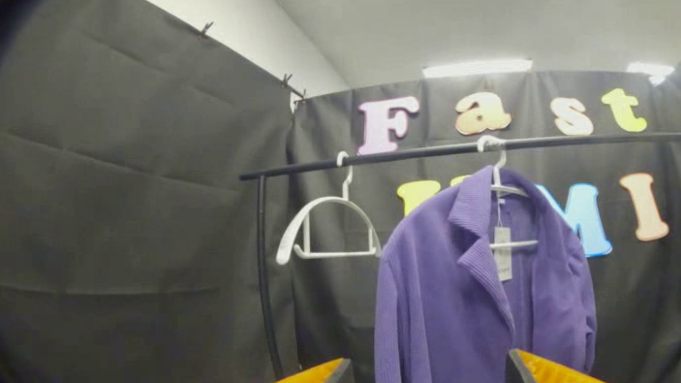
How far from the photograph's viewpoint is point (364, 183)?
49.97 inches

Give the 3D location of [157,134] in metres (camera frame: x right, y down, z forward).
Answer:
(-0.671, -0.227, 0.951)

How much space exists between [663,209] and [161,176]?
70.85 inches

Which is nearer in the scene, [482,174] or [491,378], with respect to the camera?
[491,378]

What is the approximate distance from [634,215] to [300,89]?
177.9 centimetres

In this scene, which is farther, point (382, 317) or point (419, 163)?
point (419, 163)

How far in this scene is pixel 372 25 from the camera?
2.498 metres

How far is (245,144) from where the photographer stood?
4.281ft

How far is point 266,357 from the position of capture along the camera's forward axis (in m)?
1.010

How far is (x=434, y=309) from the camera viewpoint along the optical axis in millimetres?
341

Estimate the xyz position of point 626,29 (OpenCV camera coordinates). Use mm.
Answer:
(2249, -1664, 1402)

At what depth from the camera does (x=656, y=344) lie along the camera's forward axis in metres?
0.508

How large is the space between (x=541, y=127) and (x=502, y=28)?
6.025 ft

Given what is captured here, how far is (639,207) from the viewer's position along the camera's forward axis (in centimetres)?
71.2

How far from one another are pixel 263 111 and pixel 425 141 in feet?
2.585

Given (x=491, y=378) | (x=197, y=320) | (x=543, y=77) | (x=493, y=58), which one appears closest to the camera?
(x=491, y=378)

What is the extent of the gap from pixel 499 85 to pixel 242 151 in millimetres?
1196

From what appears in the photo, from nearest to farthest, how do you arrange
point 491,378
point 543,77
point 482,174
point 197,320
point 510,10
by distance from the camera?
1. point 491,378
2. point 482,174
3. point 197,320
4. point 543,77
5. point 510,10

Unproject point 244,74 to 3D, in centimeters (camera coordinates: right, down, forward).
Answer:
(-50.0, -63.6, 137.4)

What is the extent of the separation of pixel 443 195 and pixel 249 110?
1.204 metres

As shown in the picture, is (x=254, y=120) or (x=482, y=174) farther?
(x=254, y=120)

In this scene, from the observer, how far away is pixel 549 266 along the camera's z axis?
407 millimetres

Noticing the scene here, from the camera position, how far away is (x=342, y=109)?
58.50 inches
